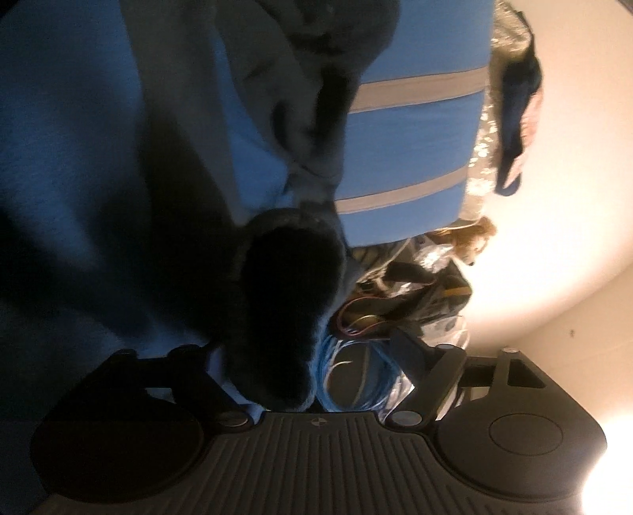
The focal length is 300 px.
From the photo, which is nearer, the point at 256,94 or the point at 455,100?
the point at 256,94

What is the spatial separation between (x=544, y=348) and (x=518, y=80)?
2.78 m

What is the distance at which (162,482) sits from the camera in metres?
0.04

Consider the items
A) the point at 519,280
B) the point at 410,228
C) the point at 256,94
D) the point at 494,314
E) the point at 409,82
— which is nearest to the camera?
the point at 256,94

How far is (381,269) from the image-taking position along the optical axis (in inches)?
26.30

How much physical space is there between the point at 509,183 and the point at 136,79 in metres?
0.75

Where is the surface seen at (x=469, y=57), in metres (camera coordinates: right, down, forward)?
(0.198, -0.273, 0.278)

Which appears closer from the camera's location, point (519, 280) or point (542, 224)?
point (542, 224)

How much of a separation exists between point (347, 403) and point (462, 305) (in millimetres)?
673

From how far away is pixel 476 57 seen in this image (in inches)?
10.96

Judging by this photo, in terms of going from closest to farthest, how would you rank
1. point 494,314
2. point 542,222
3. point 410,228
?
1. point 410,228
2. point 542,222
3. point 494,314

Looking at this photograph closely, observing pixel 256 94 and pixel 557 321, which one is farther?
pixel 557 321

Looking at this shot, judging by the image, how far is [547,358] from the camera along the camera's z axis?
2072mm

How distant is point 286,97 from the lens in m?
0.23

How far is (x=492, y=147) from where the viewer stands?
0.53 m

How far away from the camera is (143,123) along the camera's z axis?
0.316 ft

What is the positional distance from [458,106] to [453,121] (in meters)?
0.03

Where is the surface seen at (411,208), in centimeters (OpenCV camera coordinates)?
(17.9, -11.0, 54.5)

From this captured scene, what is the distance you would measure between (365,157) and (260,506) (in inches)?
17.08

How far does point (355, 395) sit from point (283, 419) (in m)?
0.71

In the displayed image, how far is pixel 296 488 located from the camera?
0.137ft

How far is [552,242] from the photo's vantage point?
1035 millimetres

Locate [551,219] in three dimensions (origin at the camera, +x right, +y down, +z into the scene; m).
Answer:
(0.945, -0.186, 0.914)
